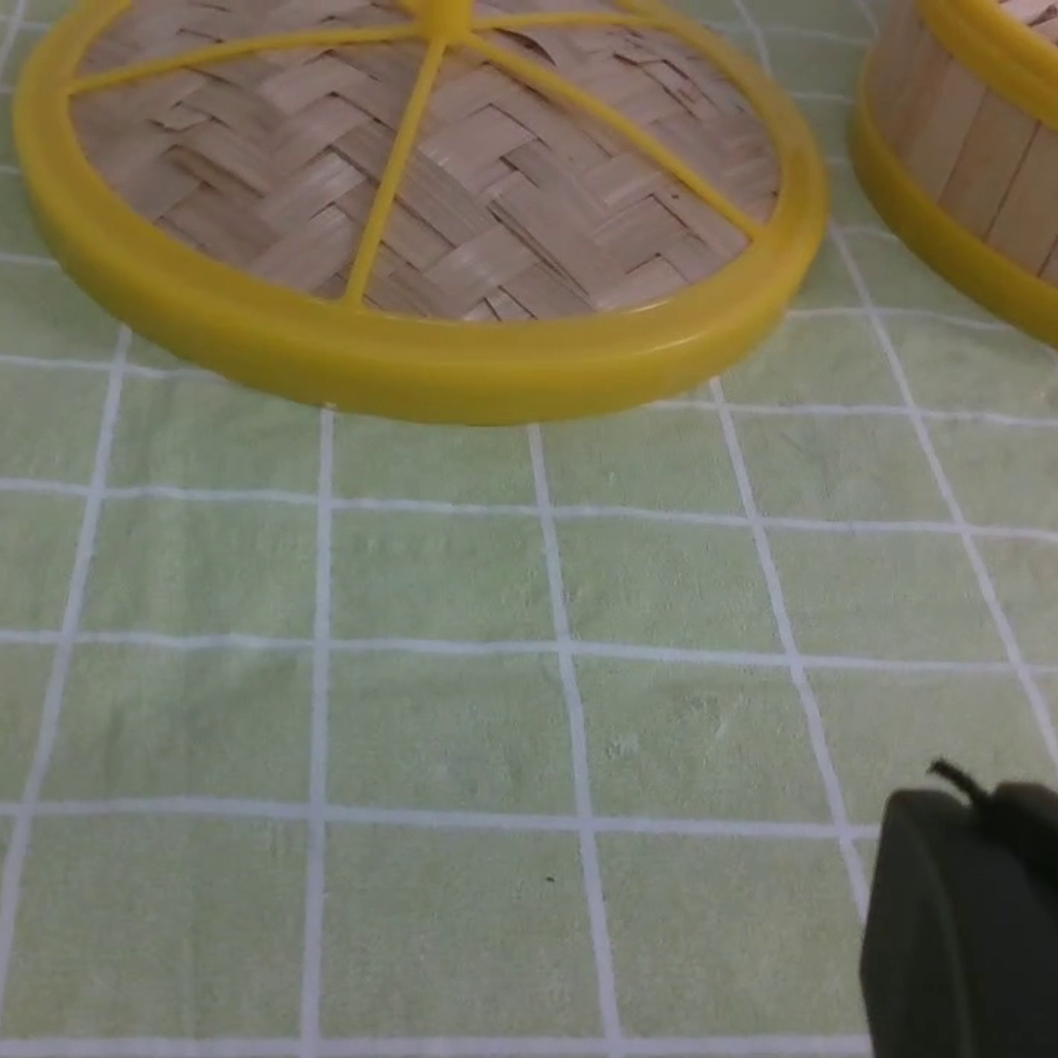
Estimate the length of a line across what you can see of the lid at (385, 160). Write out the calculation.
Real span ≈ 18.1 cm
Edge pixels: (91, 160), (775, 160)
Span in the image = 775 - 91 = 684 px
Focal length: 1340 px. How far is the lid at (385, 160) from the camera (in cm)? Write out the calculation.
Depth = focal length × real span / span in the image = 1340 × 18.1 / 684 = 35.5 cm
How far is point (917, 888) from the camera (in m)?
0.10
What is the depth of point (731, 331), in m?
0.32
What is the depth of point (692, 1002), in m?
0.22
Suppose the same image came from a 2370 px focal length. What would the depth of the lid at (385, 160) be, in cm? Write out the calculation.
Depth = focal length × real span / span in the image = 2370 × 18.1 / 684 = 62.7 cm
